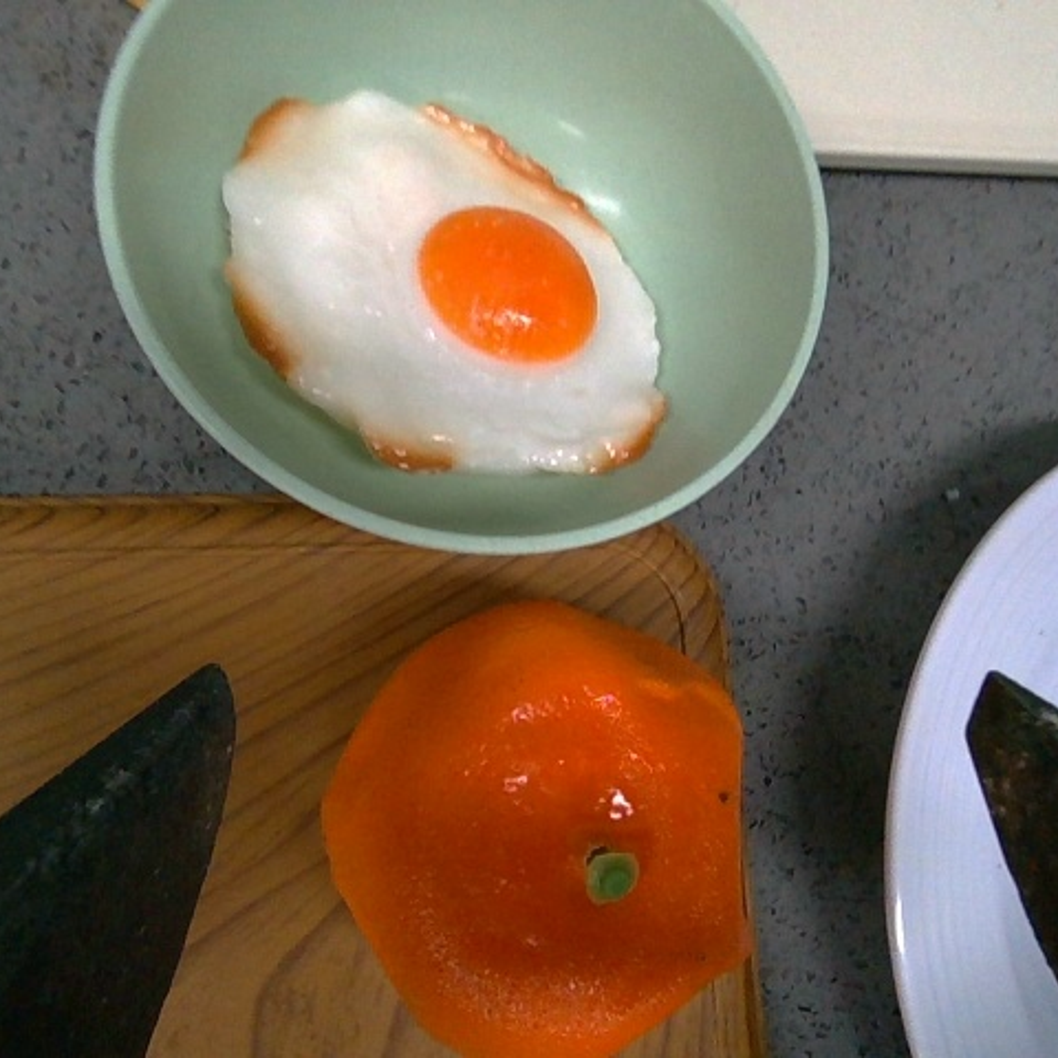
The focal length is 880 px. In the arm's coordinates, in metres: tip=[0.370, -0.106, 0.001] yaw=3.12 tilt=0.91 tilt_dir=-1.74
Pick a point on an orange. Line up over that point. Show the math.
Orange: at (549, 829)
Where the gripper would land: (539, 740)
Gap right in the image ≈ 0.001 m
Gap up in the image ≈ -0.012 m
Image right, in the arm's axes = (cos(yaw), sin(yaw)) = (cos(3.12), sin(3.12)) = (-1.000, 0.022)
Image up, in the arm's axes = (-sin(yaw), cos(yaw)) = (-0.022, -1.000)
Move = gap right · image right + gap up · image up = 0.001 · (-1.000, 0.022) + (-0.012) · (-0.022, -1.000) = (-0.001, 0.012) m
New position = tip + move = (0.370, -0.106) + (-0.001, 0.012) = (0.369, -0.094) m
Length of the move = √((-0.001)² + 0.012²) = 0.012 m
Lined up before the move (within 0.02 m)? 0.012 < 0.02, so yes
